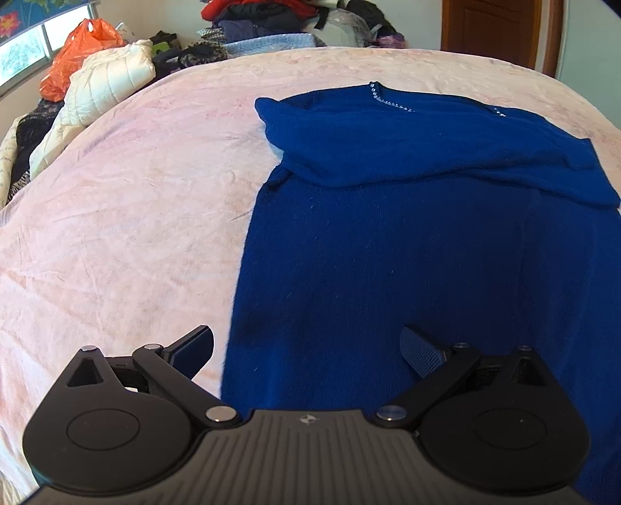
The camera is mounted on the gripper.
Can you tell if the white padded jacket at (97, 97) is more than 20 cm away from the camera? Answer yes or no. Yes
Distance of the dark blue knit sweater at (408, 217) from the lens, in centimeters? 21.2 cm
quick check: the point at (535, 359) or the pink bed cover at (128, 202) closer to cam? The point at (535, 359)
